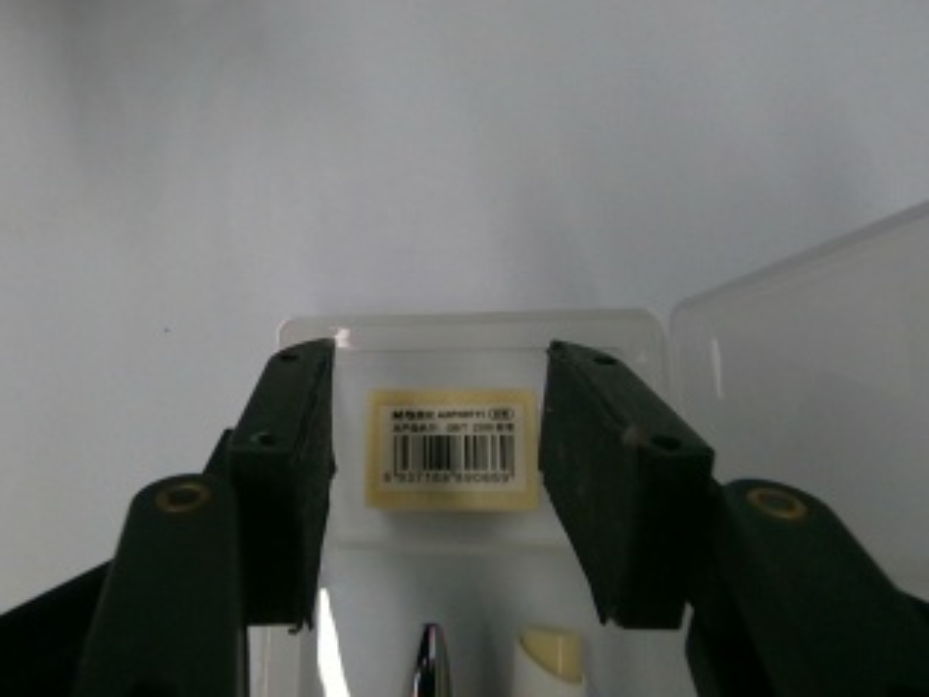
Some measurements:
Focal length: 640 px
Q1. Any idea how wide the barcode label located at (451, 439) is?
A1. 0.8 inches

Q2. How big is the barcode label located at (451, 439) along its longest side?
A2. 1.2 inches

